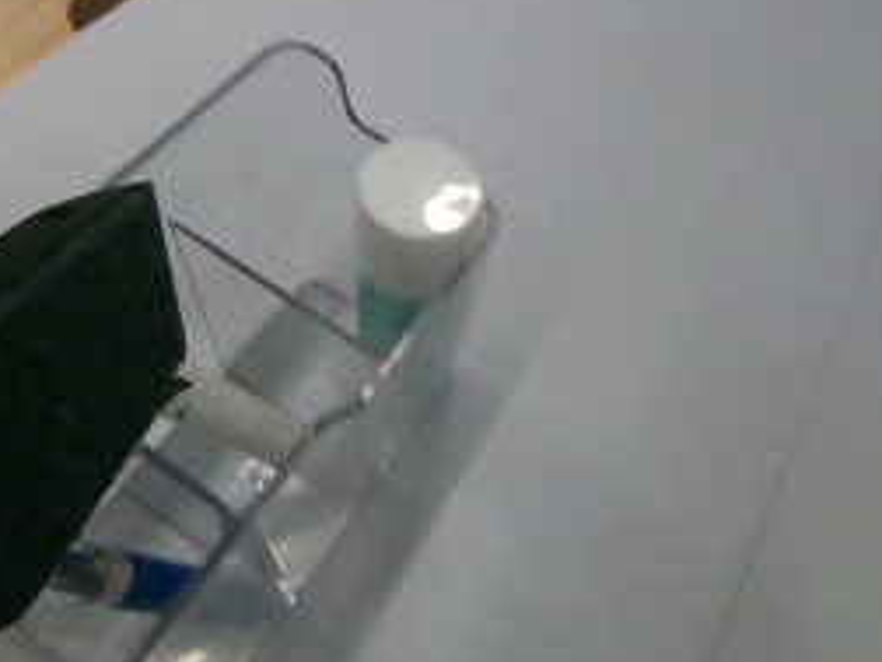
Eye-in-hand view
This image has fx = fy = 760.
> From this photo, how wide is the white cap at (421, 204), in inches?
1.0 in
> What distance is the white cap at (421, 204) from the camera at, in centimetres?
15.6 cm
